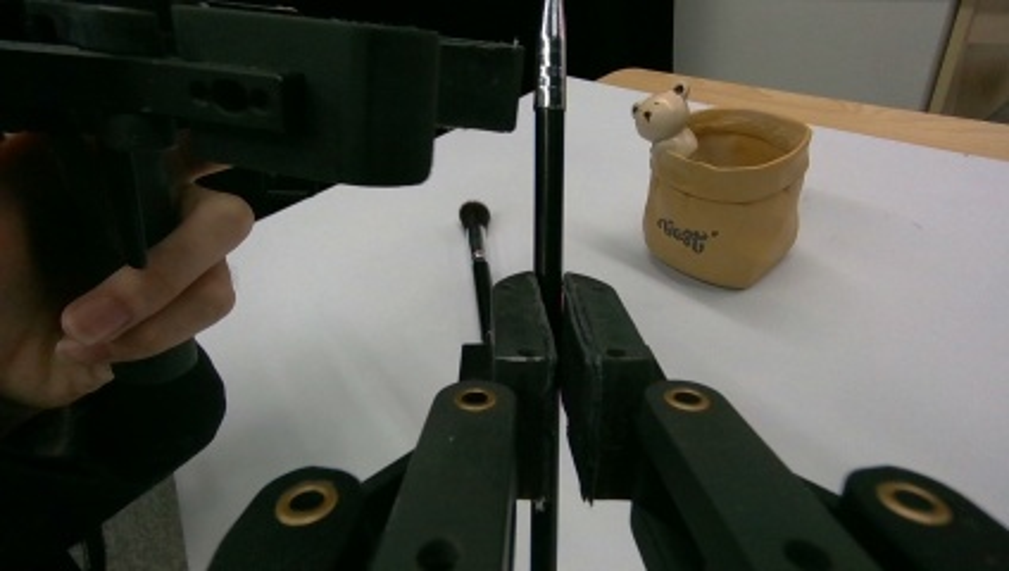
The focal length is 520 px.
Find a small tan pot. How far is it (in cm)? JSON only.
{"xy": [719, 203], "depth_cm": 25.9}
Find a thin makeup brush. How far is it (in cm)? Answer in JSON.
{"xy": [548, 153], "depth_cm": 8.5}
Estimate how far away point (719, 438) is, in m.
0.062
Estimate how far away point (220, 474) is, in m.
0.264
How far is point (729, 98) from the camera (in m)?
0.526
